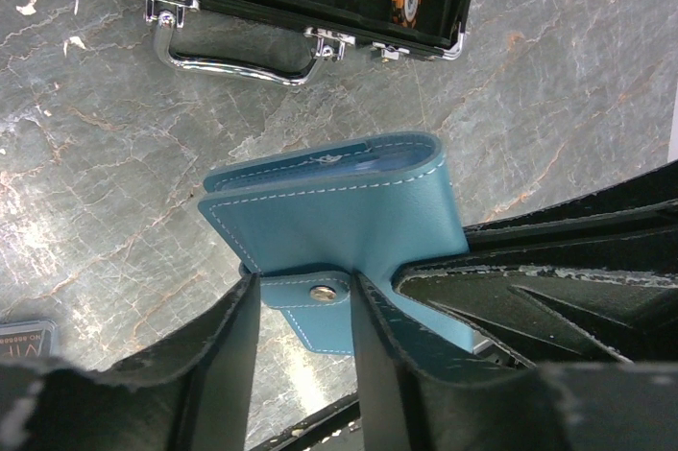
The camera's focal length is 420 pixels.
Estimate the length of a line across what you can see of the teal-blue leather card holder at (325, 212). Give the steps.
Physical span ≈ 7.4 cm
Opposite edges: (250, 271), (464, 236)
Span in pixels = √((464 − 250)² + (271 − 236)²) = 217 px
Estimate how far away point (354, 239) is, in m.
0.130
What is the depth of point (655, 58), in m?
0.442
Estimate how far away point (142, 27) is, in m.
0.236
